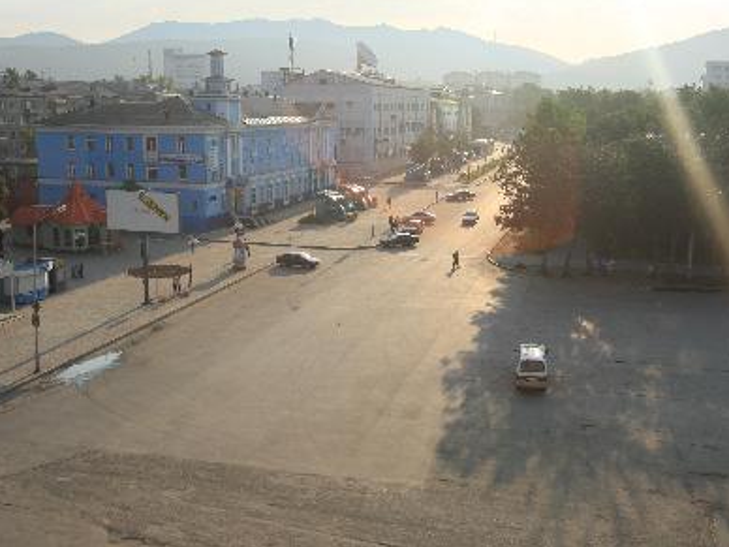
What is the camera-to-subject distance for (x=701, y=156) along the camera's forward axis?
4661 centimetres

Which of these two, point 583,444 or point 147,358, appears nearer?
point 583,444

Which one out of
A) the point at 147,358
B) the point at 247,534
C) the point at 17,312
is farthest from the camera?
the point at 17,312

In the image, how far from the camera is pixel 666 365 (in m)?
29.8

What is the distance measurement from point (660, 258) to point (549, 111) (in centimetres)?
2366

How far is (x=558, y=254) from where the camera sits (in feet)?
164

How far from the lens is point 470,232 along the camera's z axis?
195 feet

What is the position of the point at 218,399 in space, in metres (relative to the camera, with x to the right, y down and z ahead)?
(-4.09, 3.54, 26.30)

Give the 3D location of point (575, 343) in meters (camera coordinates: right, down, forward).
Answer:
(7.39, 2.43, 32.60)

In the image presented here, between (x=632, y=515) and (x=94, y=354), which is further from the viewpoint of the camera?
(x=94, y=354)

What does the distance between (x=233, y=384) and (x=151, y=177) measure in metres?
33.0

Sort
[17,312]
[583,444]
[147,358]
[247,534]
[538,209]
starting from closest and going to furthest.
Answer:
[247,534], [583,444], [147,358], [17,312], [538,209]

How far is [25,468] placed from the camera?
2137 cm

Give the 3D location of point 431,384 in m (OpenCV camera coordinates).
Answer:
(1.98, 3.29, 27.74)

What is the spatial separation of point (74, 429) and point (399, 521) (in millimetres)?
9694

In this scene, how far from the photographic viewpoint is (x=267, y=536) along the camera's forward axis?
18039 mm

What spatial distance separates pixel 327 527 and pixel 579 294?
25090 mm

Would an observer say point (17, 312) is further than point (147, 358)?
Yes

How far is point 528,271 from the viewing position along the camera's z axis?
45.8 meters

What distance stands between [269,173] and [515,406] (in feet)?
141

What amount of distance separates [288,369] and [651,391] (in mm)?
10916

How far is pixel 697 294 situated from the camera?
4074 centimetres

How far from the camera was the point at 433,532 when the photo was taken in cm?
1812
